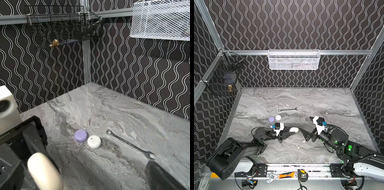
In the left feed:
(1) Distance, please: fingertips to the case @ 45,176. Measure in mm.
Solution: 65 mm
